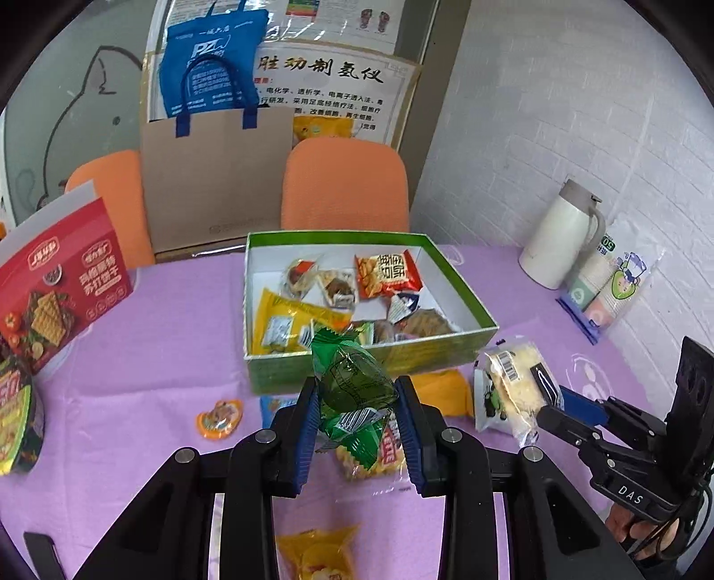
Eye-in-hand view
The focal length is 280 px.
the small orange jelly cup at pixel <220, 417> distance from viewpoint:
8 in
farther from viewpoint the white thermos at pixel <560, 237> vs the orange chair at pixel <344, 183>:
the orange chair
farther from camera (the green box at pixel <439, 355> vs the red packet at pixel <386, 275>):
the red packet
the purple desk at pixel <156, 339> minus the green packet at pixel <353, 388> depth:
6 in
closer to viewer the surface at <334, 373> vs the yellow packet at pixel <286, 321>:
the surface at <334, 373>
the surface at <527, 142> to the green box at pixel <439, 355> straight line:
28 in
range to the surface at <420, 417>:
3 in
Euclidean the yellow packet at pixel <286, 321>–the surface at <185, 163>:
23 in
